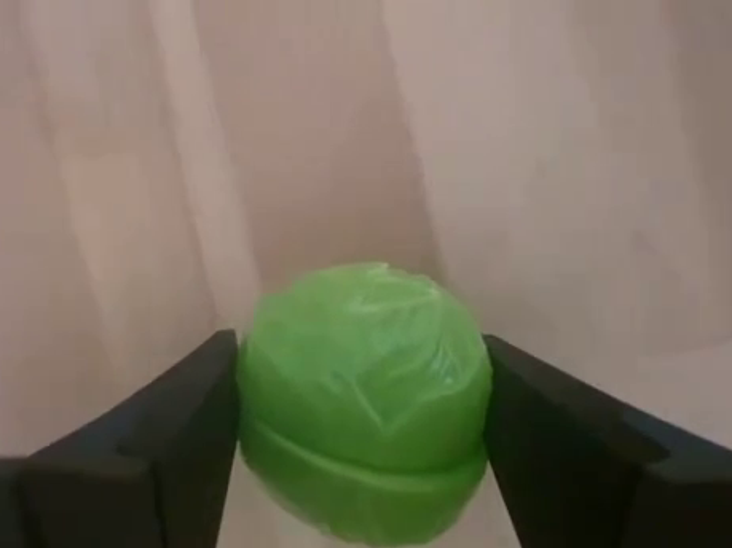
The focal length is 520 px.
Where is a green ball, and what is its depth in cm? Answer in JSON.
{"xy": [364, 397], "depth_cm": 8.2}
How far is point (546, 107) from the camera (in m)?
0.130
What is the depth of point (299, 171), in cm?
13.3
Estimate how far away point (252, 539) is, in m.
0.133
